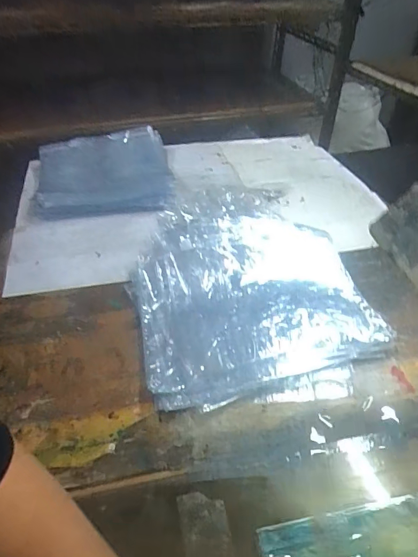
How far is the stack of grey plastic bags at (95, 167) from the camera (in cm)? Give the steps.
Opposite edges: (37, 185), (171, 173)
Physical size ≈ 27.6 cm
Size in pixels = √((171 − 37)² + (185 − 173)²) = 135 px
Focal length ≈ 420 px
Depth = focal length × physical size / size in pixels = 420 × 27.6 / 135 = 85.9 cm
